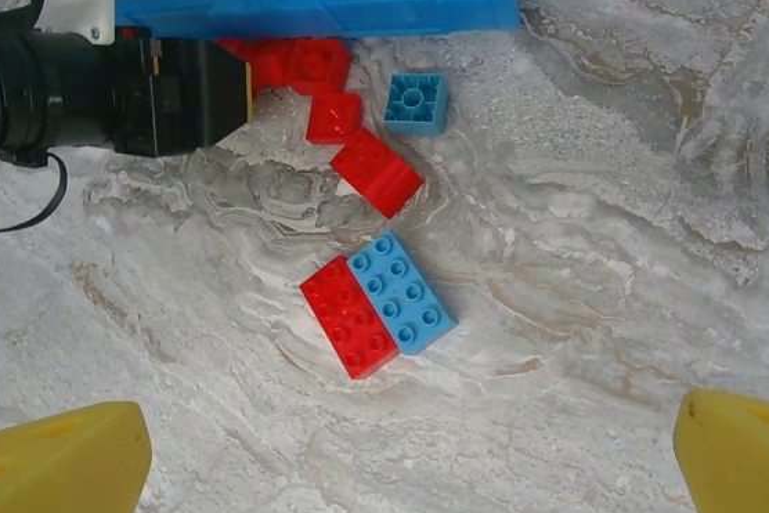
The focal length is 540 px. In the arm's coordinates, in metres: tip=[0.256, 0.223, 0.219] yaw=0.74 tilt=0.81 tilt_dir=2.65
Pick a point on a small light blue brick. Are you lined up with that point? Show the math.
Small light blue brick: pixel (399, 292)
Where the gripper would land if lowered straight down: (542, 400)
Gap right in the picture ≈ -0.069 m
Gap up in the picture ≈ 0.056 m
Picture right, in the arm's axes = (cos(yaw), sin(yaw)) = (cos(0.74), sin(0.74)) = (0.738, 0.674)
Picture up, in the arm's axes = (-sin(yaw), cos(yaw)) = (-0.674, 0.738)
Move = gap right × picture right + gap up × picture up = -0.069 × (0.738, 0.674) + 0.056 × (-0.674, 0.738) = (-0.089, -0.005) m
Target = tip + move = (0.256, 0.223) + (-0.089, -0.005) = (0.167, 0.218) m
Distance to move = √((-0.089)² + (-0.005)²) = 0.089 m
Lined up (within 0.02 m)? 0.089 ≥ 0.02, so no
